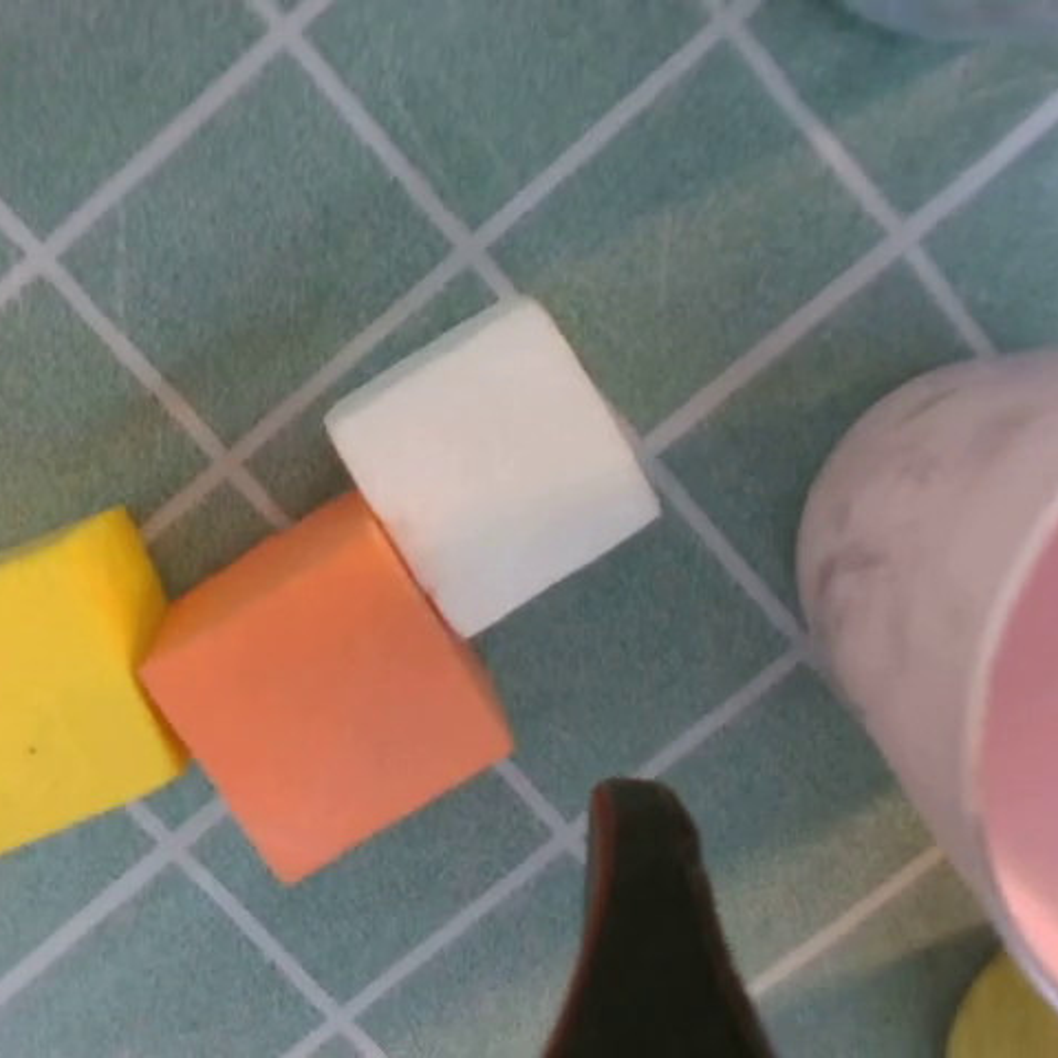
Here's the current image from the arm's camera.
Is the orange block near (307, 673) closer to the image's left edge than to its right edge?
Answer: yes
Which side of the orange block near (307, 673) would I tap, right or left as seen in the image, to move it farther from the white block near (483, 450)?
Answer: right
